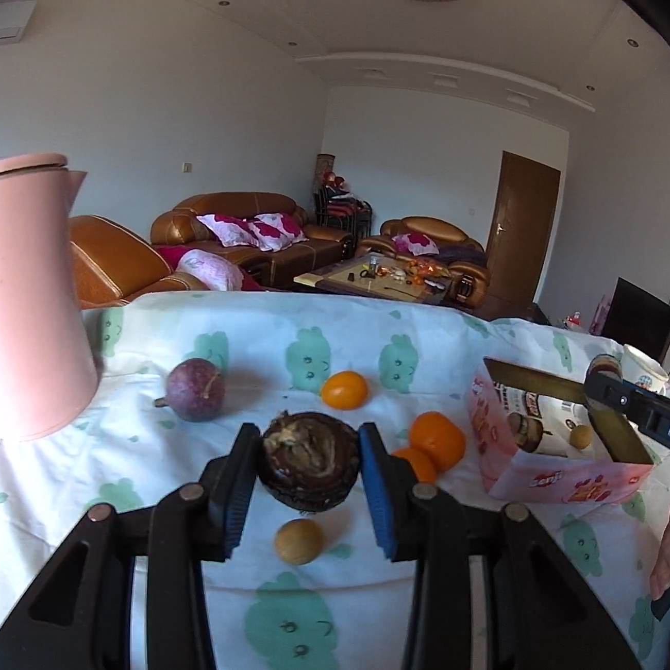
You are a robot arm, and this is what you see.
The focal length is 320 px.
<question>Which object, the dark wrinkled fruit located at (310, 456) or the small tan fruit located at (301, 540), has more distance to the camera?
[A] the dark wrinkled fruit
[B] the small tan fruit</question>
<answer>[B] the small tan fruit</answer>
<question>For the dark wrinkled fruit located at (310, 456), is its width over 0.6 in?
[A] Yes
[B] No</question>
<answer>[A] Yes</answer>
